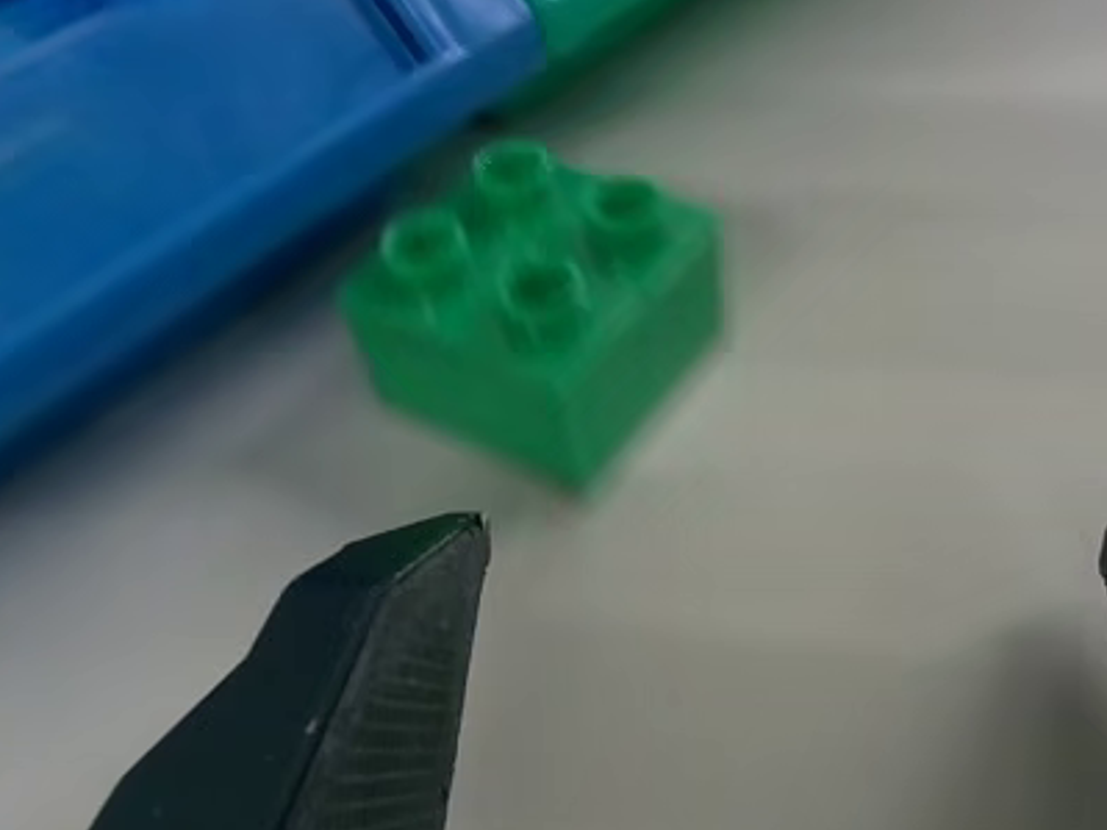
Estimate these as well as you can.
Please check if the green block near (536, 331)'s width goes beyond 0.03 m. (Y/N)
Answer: Y
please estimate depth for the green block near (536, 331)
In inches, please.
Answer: 4.7 in
